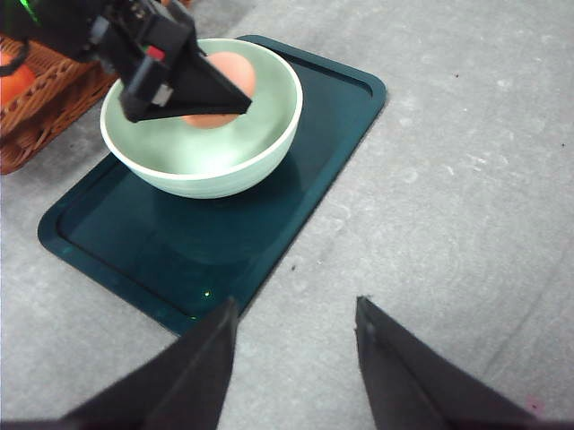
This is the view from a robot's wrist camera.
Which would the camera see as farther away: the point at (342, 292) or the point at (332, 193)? The point at (332, 193)
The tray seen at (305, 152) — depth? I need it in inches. Around 12.6 in
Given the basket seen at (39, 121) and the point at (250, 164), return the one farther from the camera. The basket seen at (39, 121)
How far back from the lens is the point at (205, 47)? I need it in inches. Around 11.7 in
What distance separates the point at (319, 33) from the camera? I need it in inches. Around 16.0 in
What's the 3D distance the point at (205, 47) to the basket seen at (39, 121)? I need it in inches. Around 5.4 in
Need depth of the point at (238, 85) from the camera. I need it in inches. Around 11.0 in
